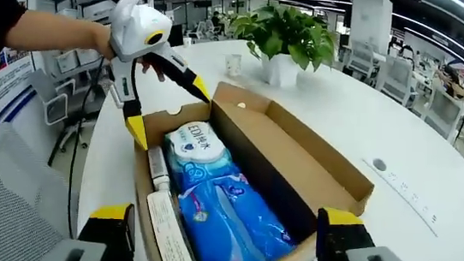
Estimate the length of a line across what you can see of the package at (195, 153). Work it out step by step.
Real span ≈ 9.0 cm
Endpoints: (169, 163), (223, 144)
Span in pixels = √((223 − 169)² + (163 − 144)²) = 57 px
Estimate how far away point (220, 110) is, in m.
0.318
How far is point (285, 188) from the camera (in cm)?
18.4
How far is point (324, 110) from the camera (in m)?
0.490
